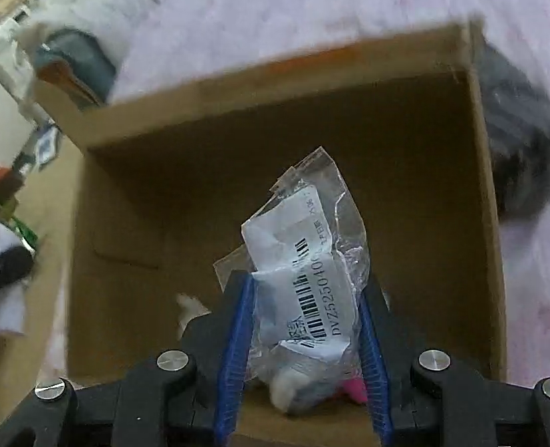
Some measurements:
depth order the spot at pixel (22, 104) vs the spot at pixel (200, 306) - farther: spot at pixel (22, 104)
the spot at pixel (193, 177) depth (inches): 14.1
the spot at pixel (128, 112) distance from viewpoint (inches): 13.1
